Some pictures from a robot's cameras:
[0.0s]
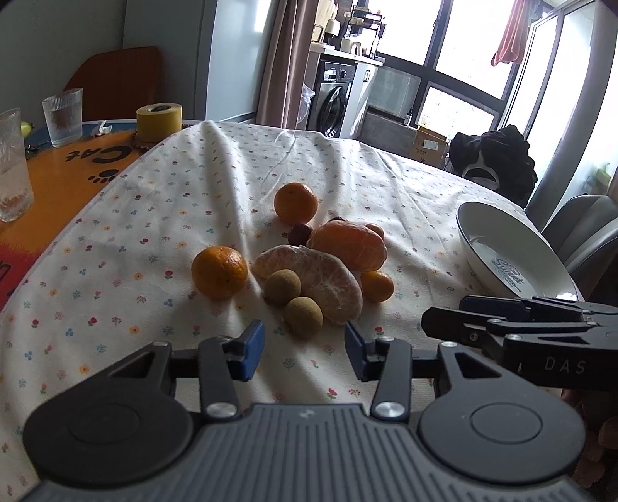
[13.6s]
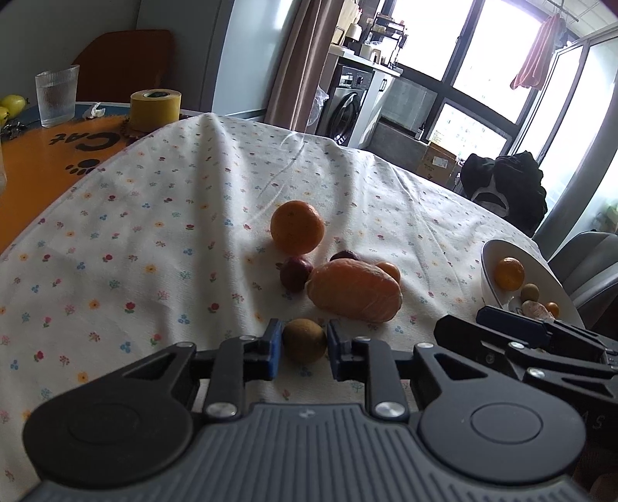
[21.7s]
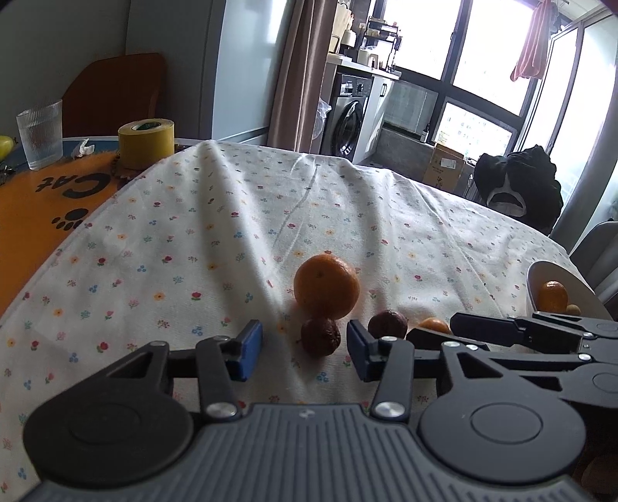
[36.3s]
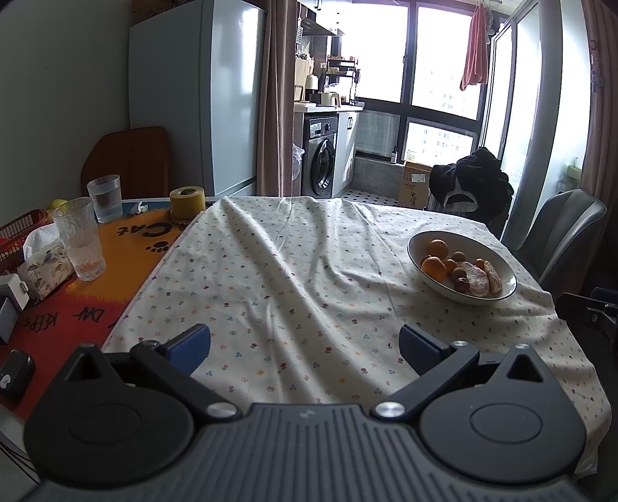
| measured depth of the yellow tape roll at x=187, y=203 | 0.57m |
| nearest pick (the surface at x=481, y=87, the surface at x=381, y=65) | the surface at x=481, y=87 |
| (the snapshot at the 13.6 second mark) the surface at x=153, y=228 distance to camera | 0.21m |
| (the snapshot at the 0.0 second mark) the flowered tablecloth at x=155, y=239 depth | 0.23m |
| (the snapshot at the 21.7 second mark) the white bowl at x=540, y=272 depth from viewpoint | 0.24m |
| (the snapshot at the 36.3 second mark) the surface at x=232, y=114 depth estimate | 1.05m |
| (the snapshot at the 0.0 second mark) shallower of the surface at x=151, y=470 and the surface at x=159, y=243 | the surface at x=151, y=470 |
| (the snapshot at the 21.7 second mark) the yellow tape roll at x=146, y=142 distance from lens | 0.30m |
